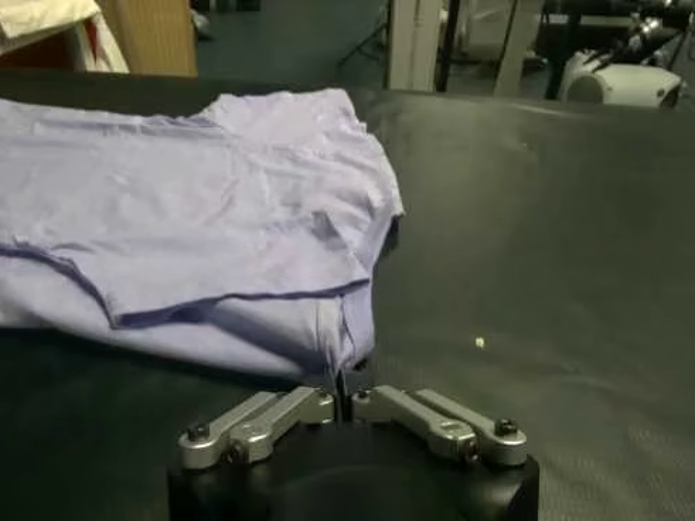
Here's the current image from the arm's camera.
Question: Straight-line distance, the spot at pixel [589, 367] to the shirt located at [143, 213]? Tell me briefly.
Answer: I get 0.318 m.

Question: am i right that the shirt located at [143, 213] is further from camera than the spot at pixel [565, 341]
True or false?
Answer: true

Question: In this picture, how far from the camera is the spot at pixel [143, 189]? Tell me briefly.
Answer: It's roughly 0.382 m from the lens.

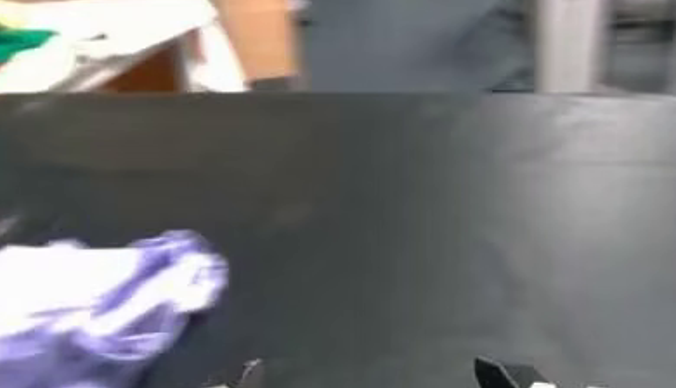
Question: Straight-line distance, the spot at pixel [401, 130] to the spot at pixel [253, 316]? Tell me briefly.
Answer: I get 0.261 m.

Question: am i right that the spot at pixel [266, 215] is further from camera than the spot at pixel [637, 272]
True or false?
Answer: true

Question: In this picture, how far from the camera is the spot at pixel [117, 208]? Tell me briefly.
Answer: It's roughly 0.475 m from the lens.

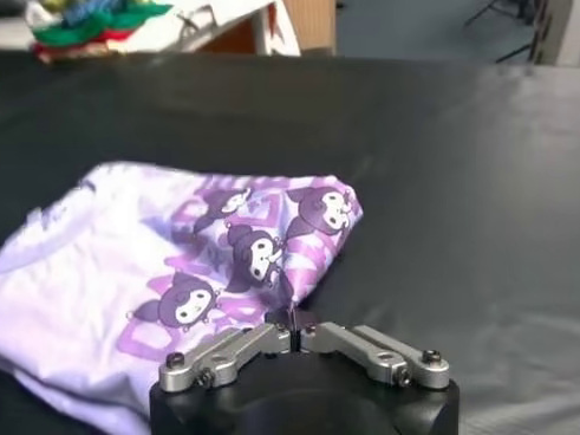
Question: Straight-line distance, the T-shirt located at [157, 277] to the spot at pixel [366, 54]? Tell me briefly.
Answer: I get 2.749 m.

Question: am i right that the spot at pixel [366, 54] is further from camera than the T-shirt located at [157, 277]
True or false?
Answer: true

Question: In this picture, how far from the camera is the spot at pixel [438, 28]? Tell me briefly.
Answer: It's roughly 2.772 m from the lens.

